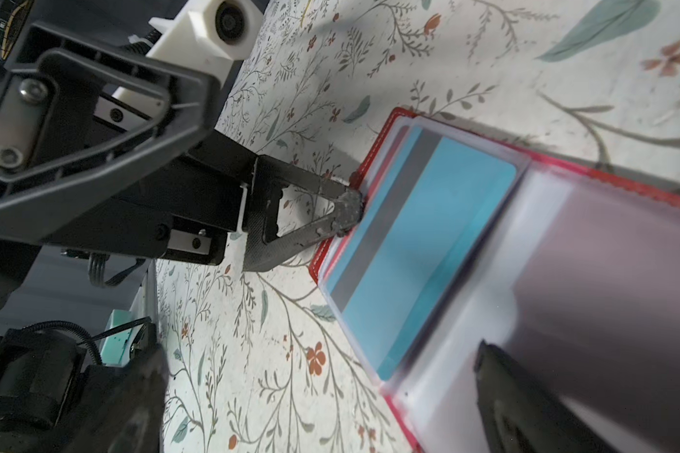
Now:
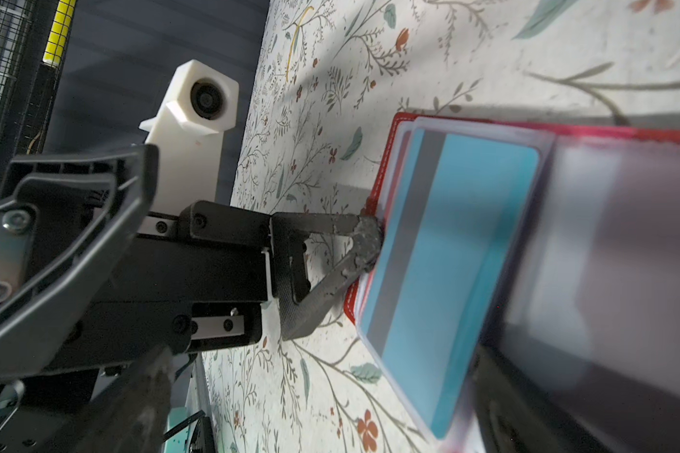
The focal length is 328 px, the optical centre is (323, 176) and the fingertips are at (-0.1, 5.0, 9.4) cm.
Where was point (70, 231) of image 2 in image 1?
[85, 118]
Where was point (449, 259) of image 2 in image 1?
[418, 245]
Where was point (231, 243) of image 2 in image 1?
[214, 170]
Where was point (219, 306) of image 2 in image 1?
[192, 224]
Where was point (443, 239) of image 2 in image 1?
[419, 226]
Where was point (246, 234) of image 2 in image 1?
[230, 165]
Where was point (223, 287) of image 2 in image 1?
[200, 208]
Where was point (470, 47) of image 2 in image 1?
[495, 53]
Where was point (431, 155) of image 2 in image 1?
[423, 151]
